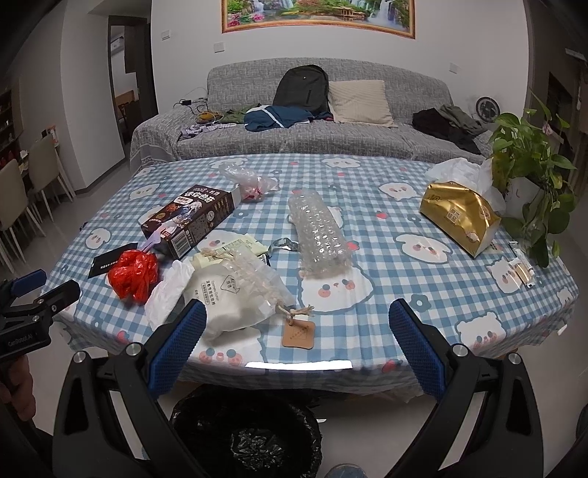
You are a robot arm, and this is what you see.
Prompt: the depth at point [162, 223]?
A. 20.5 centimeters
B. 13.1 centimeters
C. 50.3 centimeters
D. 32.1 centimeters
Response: D

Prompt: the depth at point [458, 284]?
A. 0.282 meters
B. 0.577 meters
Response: A

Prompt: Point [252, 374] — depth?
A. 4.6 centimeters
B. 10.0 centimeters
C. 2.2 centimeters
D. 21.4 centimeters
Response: D

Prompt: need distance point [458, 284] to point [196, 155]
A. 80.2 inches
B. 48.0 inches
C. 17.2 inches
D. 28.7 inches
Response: B

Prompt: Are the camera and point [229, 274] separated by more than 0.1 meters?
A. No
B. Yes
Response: B

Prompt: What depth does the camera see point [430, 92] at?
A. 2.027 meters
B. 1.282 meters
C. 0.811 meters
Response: B

